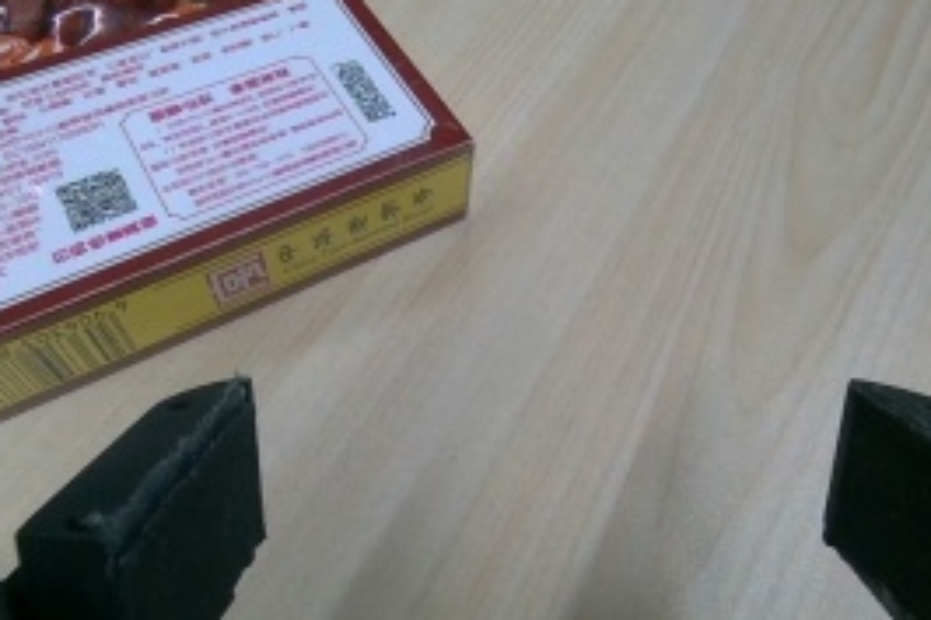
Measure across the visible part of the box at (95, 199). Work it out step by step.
Physical size ~ 6.1 cm
Opposite edges: (54, 58), (142, 356)
Size in pixels = sqrt((142 - 54)**2 + (356 - 58)**2) = 311 px
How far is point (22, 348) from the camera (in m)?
0.125
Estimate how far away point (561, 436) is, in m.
0.143
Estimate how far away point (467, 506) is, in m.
0.136
